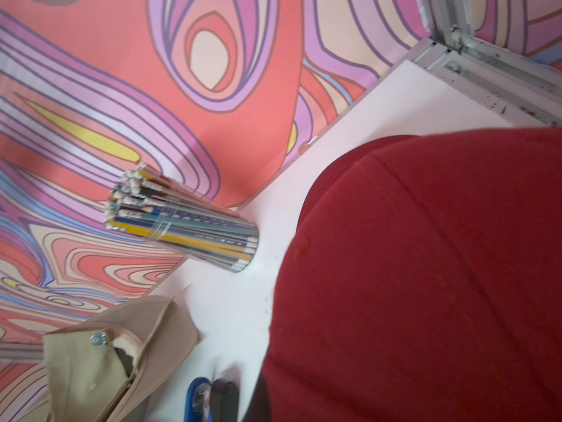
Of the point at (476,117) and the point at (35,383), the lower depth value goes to the point at (476,117).
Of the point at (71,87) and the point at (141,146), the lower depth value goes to the point at (71,87).
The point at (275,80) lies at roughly 34.5 cm from the camera.
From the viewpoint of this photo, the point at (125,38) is 29.0 cm away.
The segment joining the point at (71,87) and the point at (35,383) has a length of 83.2 cm.
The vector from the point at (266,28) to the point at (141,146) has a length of 25.0 cm.
